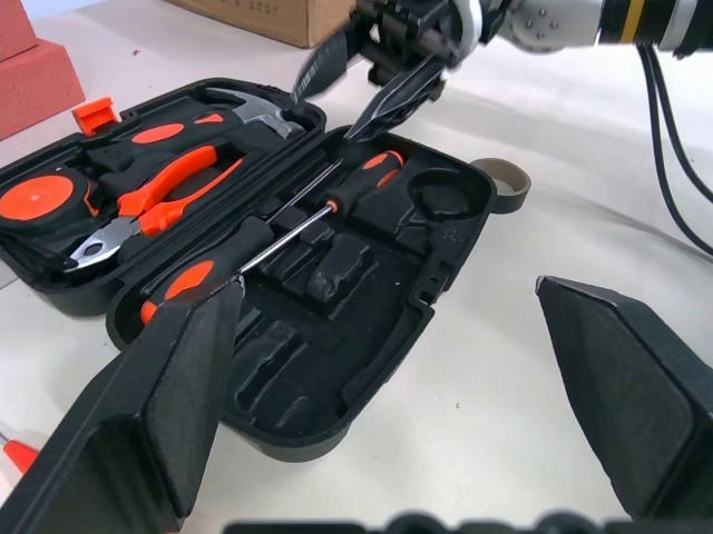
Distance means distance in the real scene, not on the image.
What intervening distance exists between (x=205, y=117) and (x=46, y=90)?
0.149m

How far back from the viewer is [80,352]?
0.740 ft

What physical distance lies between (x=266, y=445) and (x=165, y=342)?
132 millimetres

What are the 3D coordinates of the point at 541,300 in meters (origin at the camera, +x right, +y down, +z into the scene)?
(0.043, 0.008, 0.103)

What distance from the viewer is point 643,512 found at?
6.7cm

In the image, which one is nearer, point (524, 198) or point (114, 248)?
point (114, 248)

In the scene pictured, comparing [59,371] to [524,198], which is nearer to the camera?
[59,371]

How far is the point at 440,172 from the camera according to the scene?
1.070 ft

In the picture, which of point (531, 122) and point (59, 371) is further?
point (531, 122)

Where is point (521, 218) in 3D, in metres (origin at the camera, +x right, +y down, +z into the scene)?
(0.121, -0.037, 0.325)

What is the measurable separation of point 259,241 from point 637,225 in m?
0.274

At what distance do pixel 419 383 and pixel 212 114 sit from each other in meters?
0.261

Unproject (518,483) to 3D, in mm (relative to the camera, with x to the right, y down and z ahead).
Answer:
(73, 97, 197)

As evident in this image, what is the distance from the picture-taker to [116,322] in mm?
211

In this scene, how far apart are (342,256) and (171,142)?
0.156m

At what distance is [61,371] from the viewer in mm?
218

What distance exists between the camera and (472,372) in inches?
9.23

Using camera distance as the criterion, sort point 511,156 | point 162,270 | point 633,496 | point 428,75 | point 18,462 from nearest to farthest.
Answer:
point 633,496 → point 18,462 → point 162,270 → point 428,75 → point 511,156

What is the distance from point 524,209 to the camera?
331 mm

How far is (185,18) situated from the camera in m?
0.552

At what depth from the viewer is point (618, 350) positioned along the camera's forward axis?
2.88 inches

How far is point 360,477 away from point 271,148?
0.758 ft

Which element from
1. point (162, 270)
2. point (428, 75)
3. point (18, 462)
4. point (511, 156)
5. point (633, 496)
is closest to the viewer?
point (633, 496)
